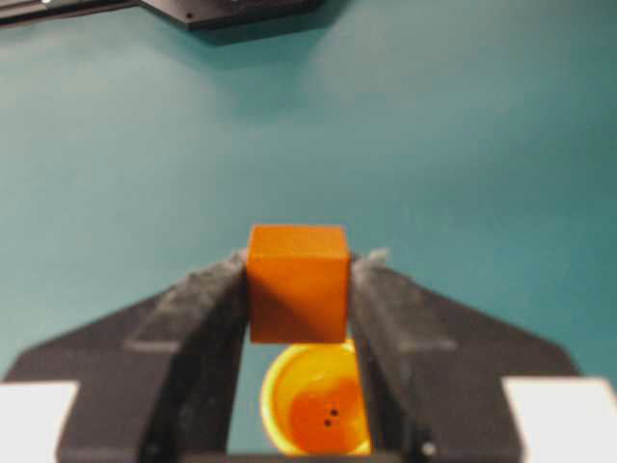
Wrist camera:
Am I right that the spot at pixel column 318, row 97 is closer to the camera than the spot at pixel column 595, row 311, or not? no
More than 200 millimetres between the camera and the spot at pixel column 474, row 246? yes
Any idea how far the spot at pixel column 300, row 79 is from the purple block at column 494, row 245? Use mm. The camera can't see the purple block from here.
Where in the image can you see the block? column 296, row 282
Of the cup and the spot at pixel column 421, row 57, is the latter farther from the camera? yes
